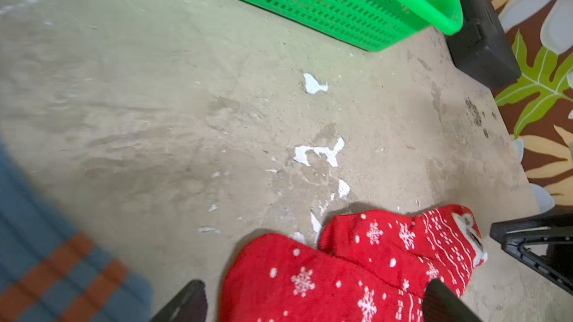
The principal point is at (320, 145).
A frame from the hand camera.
Please provide the x, y, z coordinates, in centimeters, of the sock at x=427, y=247 in a frame centered at the closed fingertips of the gripper and aligned with the camera (x right, y down, z forward).
(10.8, 4.6, 17.3)
